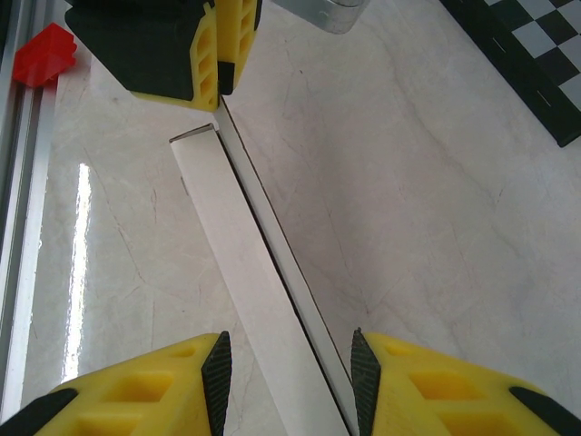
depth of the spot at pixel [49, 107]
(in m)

Roughly 0.336 m from the viewpoint.

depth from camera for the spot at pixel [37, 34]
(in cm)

Its depth is about 32.9 cm.

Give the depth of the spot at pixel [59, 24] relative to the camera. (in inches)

About 14.5 in from the camera.

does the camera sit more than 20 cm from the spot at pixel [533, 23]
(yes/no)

yes

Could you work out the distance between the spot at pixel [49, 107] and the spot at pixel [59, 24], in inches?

Just about 4.1 in.

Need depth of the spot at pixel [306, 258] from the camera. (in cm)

It's roughly 32.8 cm from the lens.

